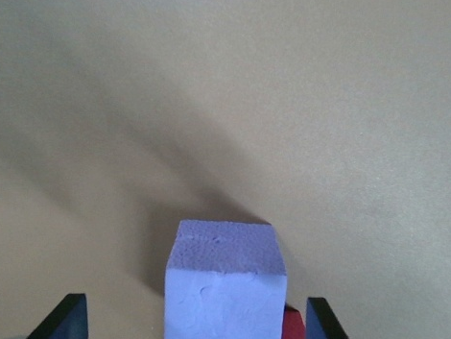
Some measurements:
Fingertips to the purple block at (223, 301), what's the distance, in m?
0.017 m.
